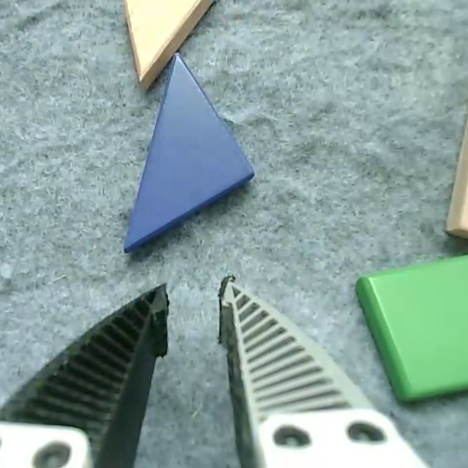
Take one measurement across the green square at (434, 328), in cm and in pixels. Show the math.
Physical span ≈ 3.6 cm
Endpoints: (421, 263), (447, 393)
Apparent span = √((447 − 421)² + (393 − 263)²) = 133 px
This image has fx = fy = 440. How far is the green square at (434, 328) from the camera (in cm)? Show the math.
Depth = focal length × physical span ÷ apparent span = 440 × 3.6 ÷ 133 = 11.9 cm
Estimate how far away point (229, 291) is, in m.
0.12
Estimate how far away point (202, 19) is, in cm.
15.3
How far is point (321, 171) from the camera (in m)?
0.14
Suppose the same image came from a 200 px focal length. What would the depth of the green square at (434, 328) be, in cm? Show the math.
Depth = focal length × physical span ÷ apparent span = 200 × 3.6 ÷ 133 = 5.4 cm
